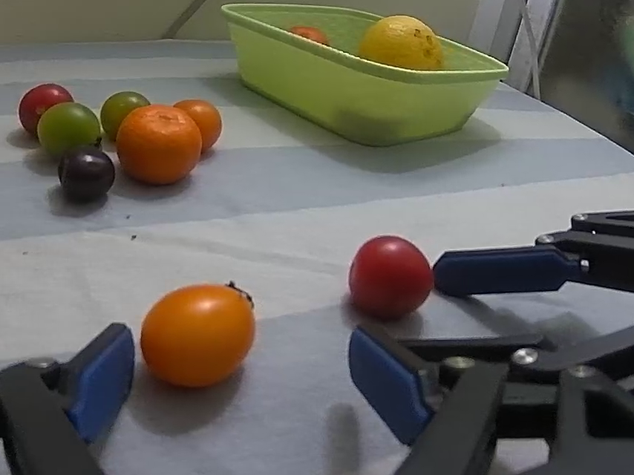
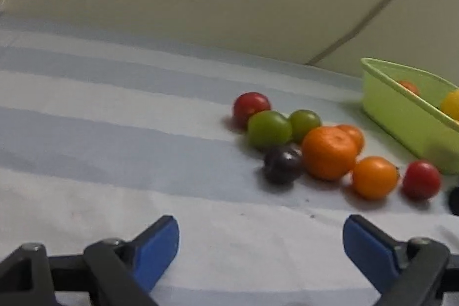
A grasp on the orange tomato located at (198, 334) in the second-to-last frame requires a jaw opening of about 3.3 cm.
